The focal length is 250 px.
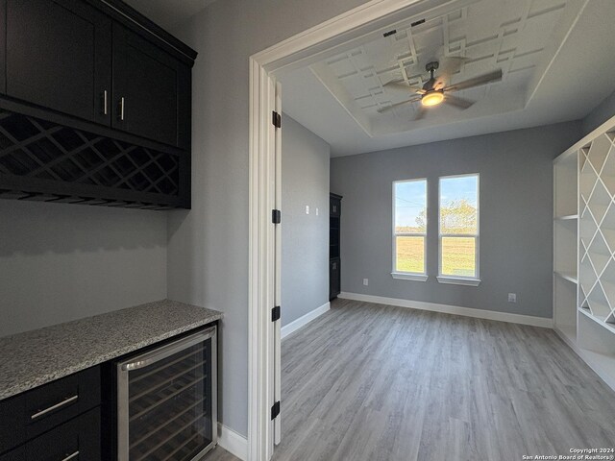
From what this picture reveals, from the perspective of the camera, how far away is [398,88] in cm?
259

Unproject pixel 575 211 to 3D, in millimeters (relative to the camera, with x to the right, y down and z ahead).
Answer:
(3495, -245, 3295)

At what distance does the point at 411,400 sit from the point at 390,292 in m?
2.72

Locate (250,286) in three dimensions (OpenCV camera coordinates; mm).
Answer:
(-330, 325, 1457)

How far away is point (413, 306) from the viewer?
4.48 meters

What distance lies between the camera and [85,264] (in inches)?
60.9

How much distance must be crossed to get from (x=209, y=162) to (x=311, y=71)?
145 centimetres

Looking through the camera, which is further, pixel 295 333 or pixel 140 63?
pixel 295 333

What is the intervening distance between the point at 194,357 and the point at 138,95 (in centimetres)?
155

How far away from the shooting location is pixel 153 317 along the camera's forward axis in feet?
5.03

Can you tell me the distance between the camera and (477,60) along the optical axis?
2.56 meters

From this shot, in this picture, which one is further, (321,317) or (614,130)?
(321,317)

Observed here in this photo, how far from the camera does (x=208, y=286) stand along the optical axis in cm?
167

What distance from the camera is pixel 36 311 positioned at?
1.35 m

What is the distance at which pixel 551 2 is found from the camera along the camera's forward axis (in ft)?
6.05

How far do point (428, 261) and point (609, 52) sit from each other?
3.11m

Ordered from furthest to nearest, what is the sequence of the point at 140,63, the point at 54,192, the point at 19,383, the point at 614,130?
the point at 614,130
the point at 140,63
the point at 54,192
the point at 19,383

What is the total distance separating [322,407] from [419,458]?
0.72m

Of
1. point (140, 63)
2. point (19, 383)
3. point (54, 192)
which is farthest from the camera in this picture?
point (140, 63)

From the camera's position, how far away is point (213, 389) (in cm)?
153

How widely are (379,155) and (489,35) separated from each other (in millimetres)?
2617

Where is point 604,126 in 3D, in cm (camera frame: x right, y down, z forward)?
(270, -95, 229)

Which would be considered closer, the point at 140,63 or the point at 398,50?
the point at 140,63
